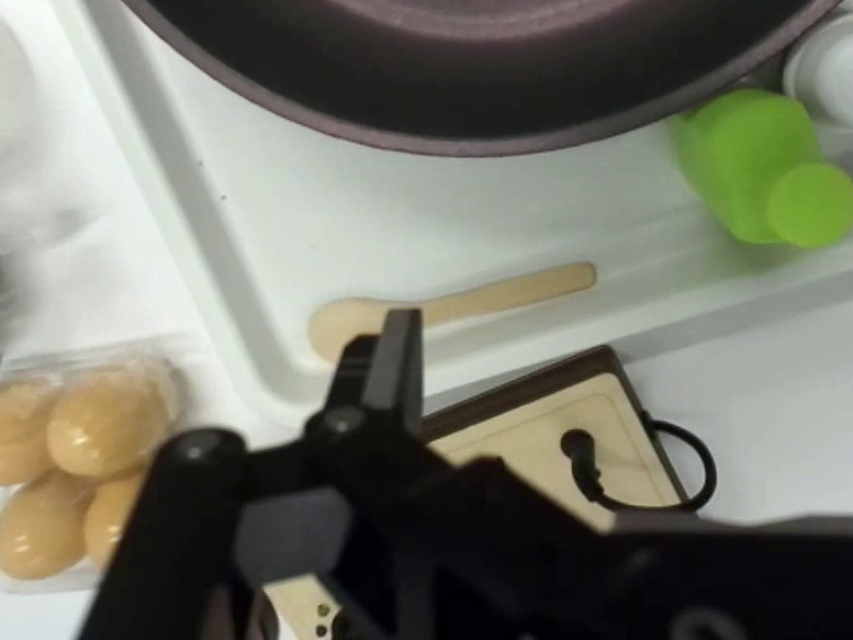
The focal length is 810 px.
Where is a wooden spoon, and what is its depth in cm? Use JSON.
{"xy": [452, 301], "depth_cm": 34.3}
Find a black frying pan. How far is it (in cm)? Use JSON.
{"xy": [486, 97], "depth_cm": 29.2}
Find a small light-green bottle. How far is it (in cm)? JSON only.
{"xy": [754, 152], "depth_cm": 22.5}
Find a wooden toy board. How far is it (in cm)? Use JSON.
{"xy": [540, 431], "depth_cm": 32.4}
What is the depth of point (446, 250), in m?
0.341
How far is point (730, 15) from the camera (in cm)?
27.0
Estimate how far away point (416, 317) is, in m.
0.150
